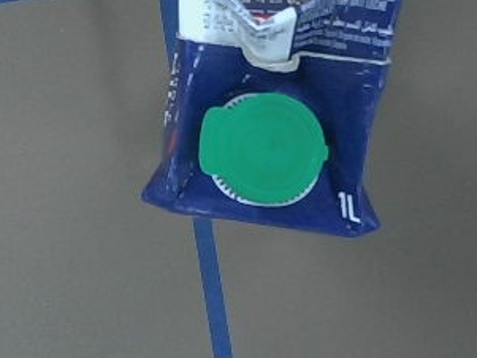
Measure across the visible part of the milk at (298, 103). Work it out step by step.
True span ≈ 6.0 cm
Edges: (168, 90), (376, 111)
Span in pixels = √((376 - 168)² + (111 - 90)²) = 209 px
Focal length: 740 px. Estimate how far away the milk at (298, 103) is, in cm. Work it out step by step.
Depth = focal length · true span / span in pixels = 740 · 6.0 / 209 = 21.2 cm
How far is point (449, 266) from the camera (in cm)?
39.4
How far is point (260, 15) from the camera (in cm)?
21.6
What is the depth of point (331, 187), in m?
0.213
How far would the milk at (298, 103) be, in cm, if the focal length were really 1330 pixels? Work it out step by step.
Depth = focal length · true span / span in pixels = 1330 · 6.0 / 209 = 38.2 cm
